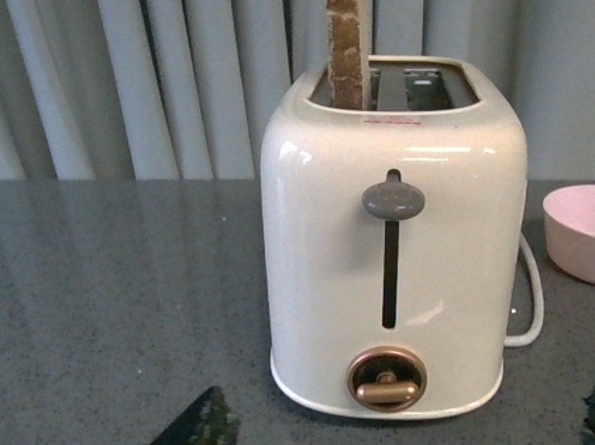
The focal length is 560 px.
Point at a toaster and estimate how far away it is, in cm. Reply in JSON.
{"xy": [394, 202], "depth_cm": 20.3}
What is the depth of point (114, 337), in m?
0.376
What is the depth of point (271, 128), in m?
0.249
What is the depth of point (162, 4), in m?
0.538
